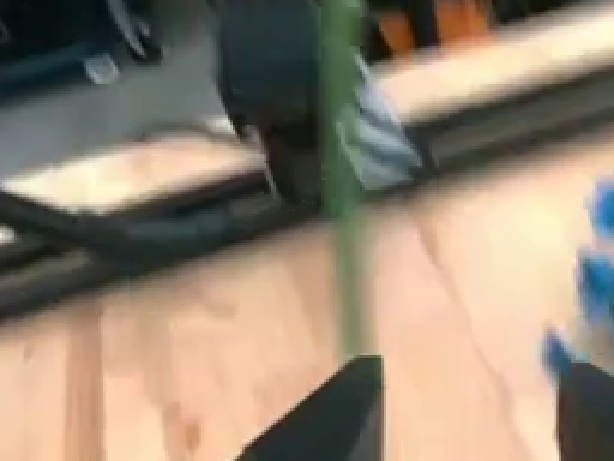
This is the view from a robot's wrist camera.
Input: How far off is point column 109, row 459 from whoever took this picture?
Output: I'd say 47.8 centimeters.
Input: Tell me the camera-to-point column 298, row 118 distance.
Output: Around 54.0 centimeters.
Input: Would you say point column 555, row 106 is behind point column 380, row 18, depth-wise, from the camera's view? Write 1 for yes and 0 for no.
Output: 0
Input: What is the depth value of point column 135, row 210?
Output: 62.4 centimeters, roughly.
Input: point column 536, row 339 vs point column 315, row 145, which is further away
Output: I'd go with point column 315, row 145.
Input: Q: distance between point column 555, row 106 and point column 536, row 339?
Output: That's roughly 23.3 centimeters.
